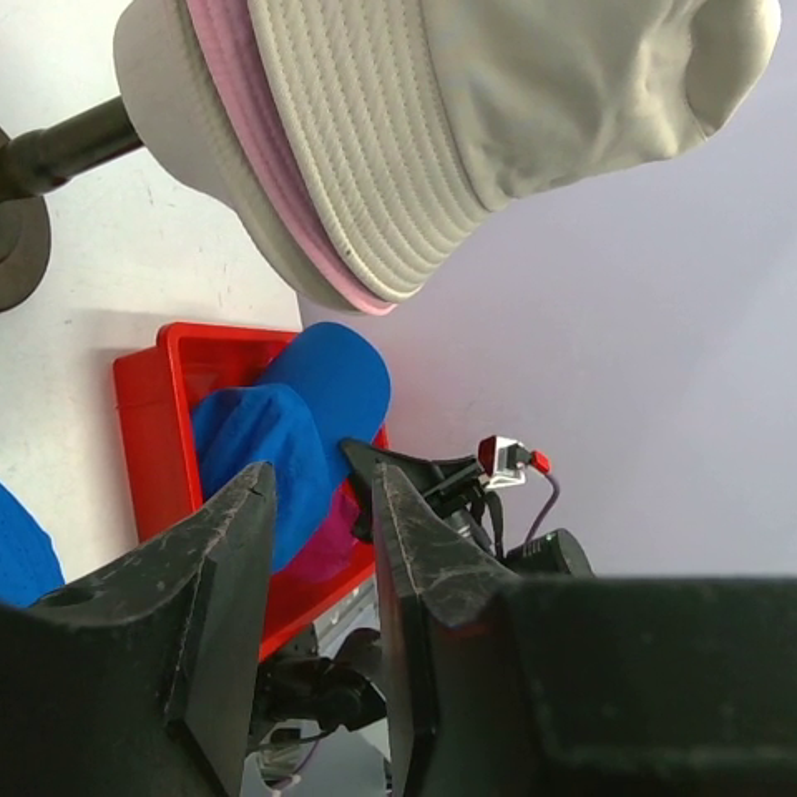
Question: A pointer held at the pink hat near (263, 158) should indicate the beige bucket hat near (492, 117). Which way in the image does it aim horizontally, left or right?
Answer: right

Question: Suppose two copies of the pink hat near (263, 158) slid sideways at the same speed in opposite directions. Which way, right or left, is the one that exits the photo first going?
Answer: left

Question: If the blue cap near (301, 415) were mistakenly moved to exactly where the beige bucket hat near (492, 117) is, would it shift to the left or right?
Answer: right

